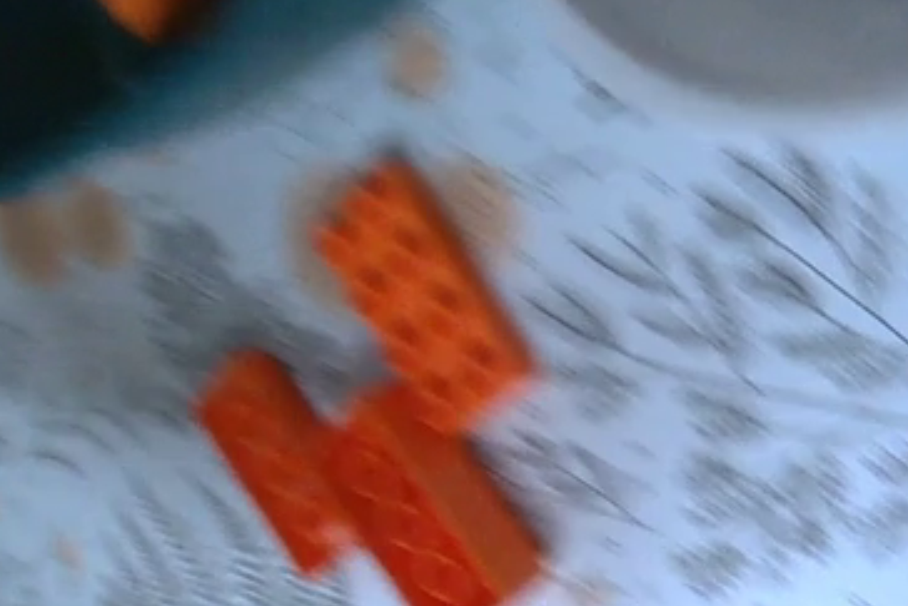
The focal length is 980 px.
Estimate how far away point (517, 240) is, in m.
0.226
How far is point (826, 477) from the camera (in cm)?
20.3
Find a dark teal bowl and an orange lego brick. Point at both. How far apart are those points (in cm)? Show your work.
Dark teal bowl: pixel (3, 76), depth ≈ 25.4 cm
Orange lego brick: pixel (392, 250), depth ≈ 23.2 cm
Gap across the image ≈ 11.7 cm
Depth gap = 25.4 - 23.2 = 2.2 cm
Distance = sqrt(gap across the image^2 + depth gap^2) = sqrt(11.7^2 + 2.2^2) = 11.9 cm
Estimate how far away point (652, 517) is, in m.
0.230
